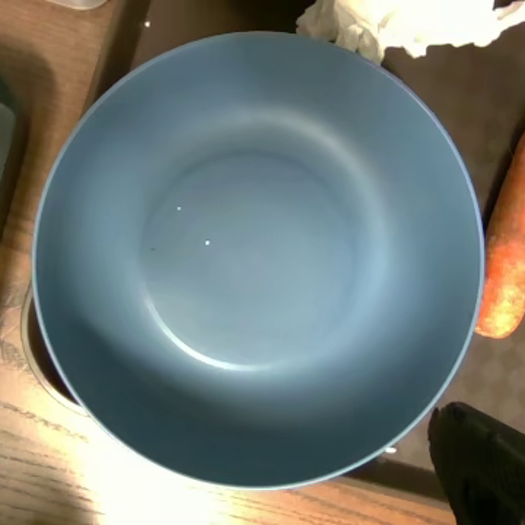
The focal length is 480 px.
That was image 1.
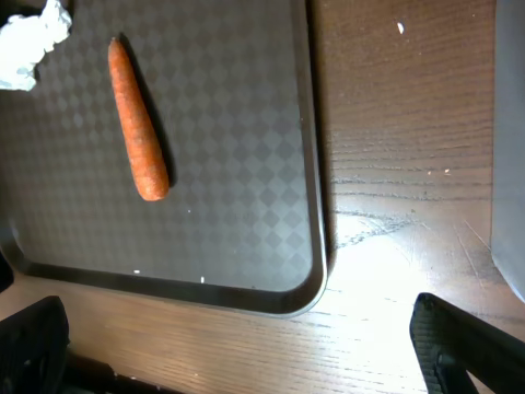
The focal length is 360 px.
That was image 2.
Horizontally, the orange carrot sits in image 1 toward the right.
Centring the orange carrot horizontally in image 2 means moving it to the right.
